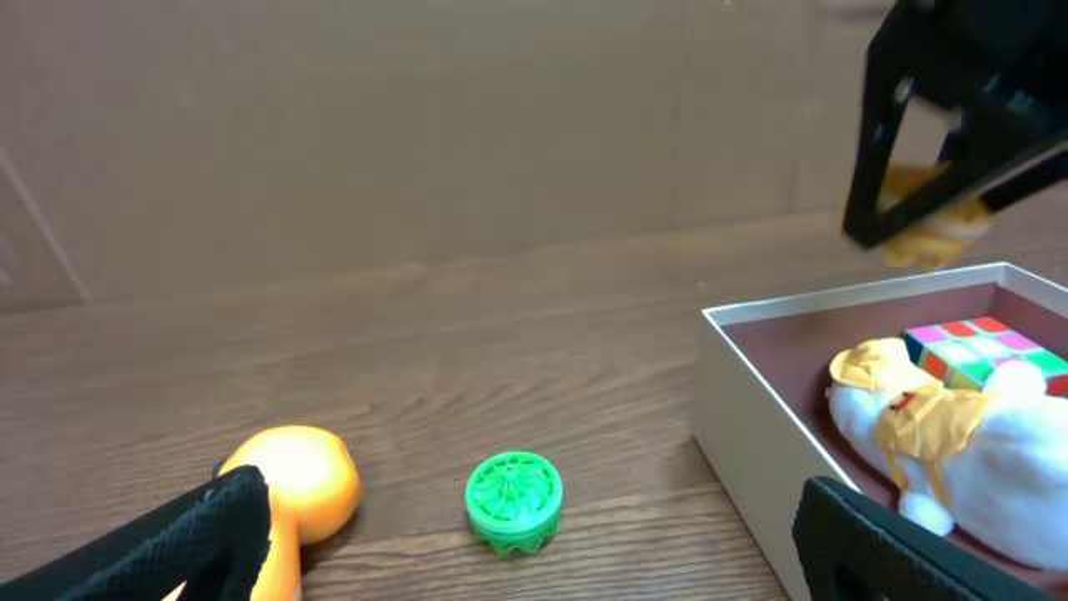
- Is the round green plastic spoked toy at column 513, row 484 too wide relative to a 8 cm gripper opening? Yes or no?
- no
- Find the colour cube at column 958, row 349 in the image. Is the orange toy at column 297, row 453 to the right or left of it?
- left
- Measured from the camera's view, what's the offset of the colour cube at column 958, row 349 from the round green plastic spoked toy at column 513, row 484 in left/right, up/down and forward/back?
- right by 24.9 cm, then up by 7.0 cm, then forward by 1.3 cm
